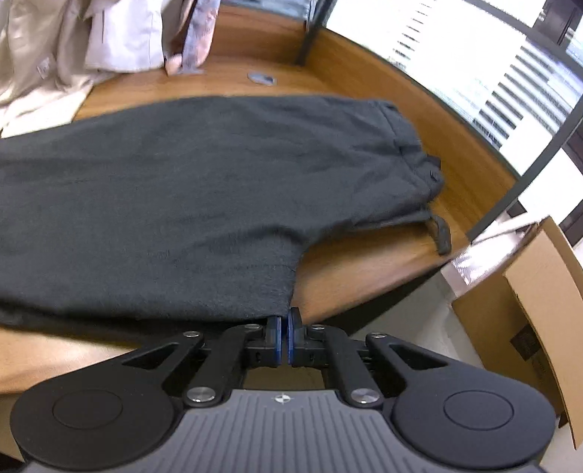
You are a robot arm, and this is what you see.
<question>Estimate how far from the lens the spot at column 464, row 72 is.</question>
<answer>13 inches</answer>
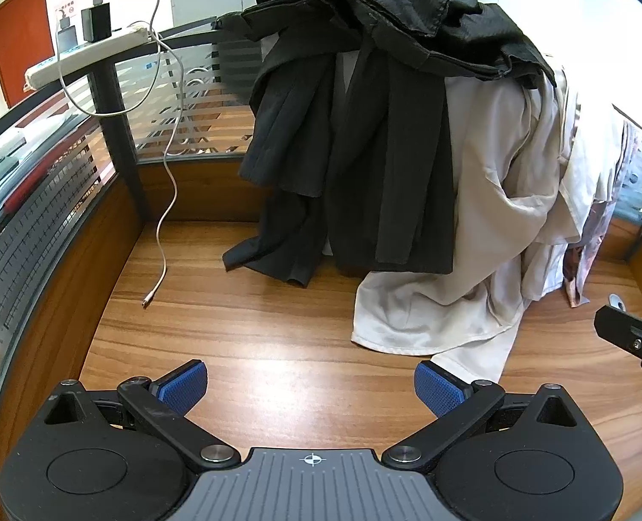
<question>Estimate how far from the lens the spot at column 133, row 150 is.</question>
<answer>18 inches</answer>
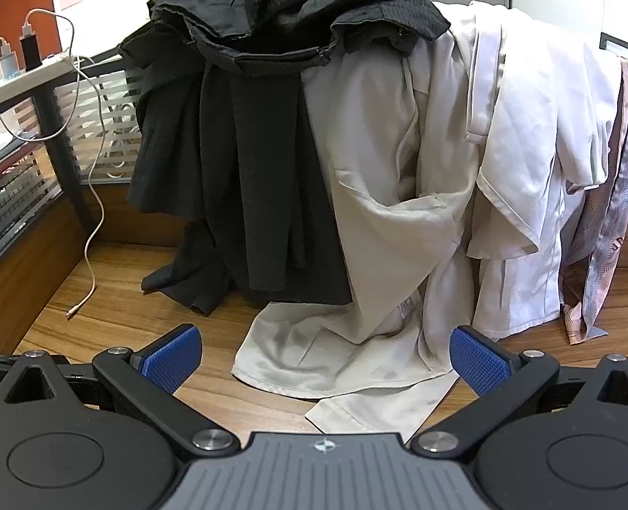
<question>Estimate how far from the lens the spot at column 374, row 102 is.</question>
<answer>14 inches</answer>
